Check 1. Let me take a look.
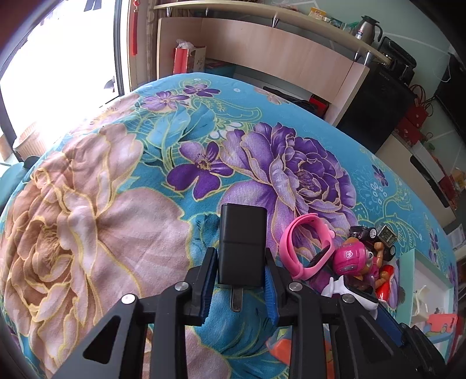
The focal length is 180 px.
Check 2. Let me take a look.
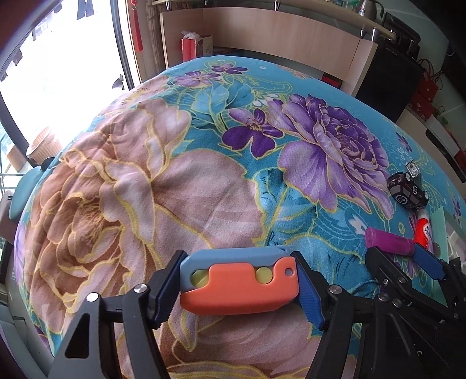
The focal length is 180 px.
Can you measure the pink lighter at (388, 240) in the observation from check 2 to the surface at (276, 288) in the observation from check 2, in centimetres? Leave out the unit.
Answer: 12.1
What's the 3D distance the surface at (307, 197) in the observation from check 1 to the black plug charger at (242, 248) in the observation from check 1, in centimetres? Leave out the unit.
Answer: 11.9
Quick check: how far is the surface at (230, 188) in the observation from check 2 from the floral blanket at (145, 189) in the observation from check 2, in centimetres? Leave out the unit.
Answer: 6.9
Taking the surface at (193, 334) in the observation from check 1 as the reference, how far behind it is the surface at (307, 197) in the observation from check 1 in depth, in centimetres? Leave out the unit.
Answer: 8.9
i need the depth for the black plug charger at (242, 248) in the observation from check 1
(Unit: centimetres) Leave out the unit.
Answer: 10.3
